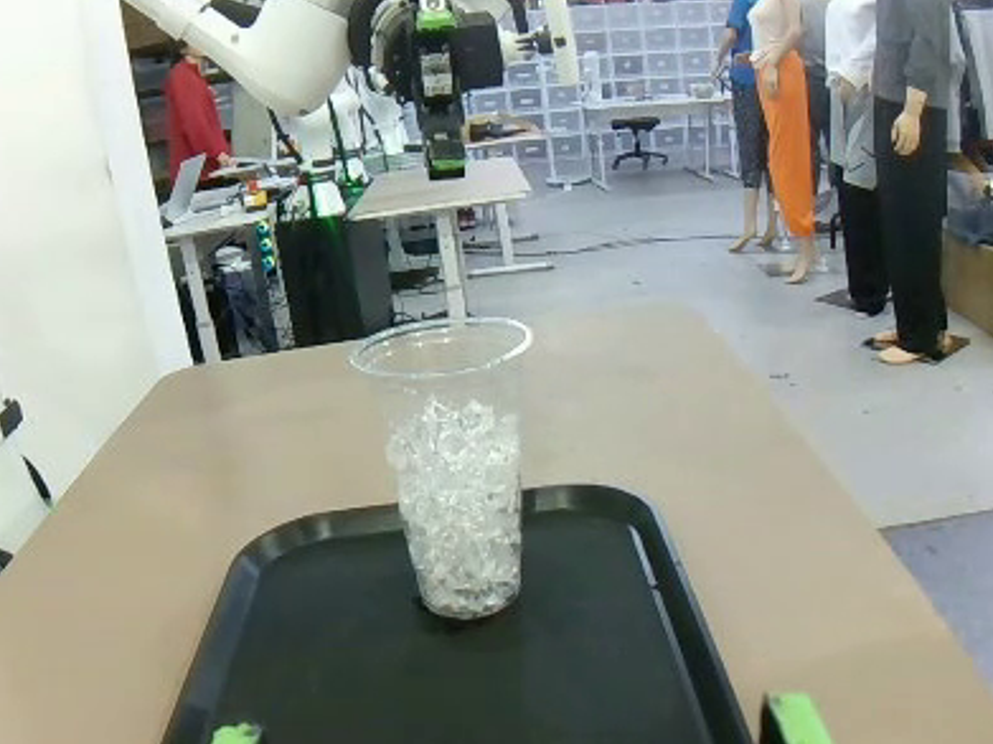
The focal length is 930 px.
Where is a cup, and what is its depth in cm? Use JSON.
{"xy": [440, 374], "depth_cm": 42.5}
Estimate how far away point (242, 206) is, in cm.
310.1
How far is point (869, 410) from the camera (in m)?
2.747
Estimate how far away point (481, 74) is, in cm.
64.5
